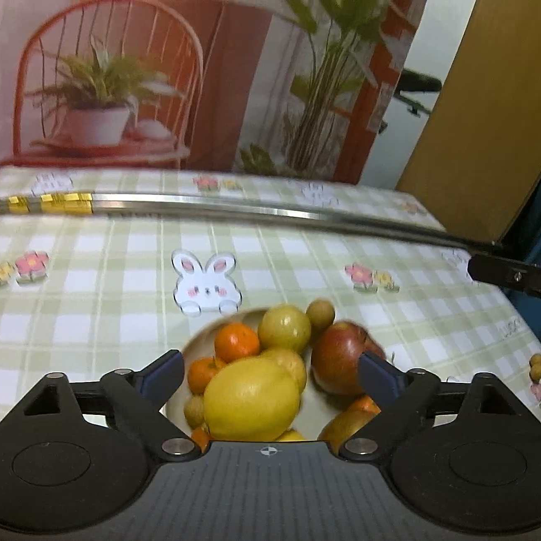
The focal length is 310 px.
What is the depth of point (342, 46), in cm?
55.5
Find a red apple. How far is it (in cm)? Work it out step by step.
Pixel: (338, 348)
Endpoints: (326, 391), (363, 327)
Apparent span = sqrt((363 - 326)**2 + (391 - 327)**2) = 74 px
Real span ~ 6.1 cm
Depth = focal length * real span / apparent span = 310 * 6.1 / 74 = 25.6 cm
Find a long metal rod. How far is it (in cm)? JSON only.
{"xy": [192, 207], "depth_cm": 38.9}
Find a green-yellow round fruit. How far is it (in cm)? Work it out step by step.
Pixel: (285, 327)
Endpoints: (259, 324), (311, 330)
Apparent span = sqrt((311 - 259)**2 + (330 - 324)**2) = 52 px
Real span ~ 4.3 cm
Depth = focal length * real span / apparent span = 310 * 4.3 / 52 = 25.6 cm
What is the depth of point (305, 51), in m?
0.55
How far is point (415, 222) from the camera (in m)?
0.58
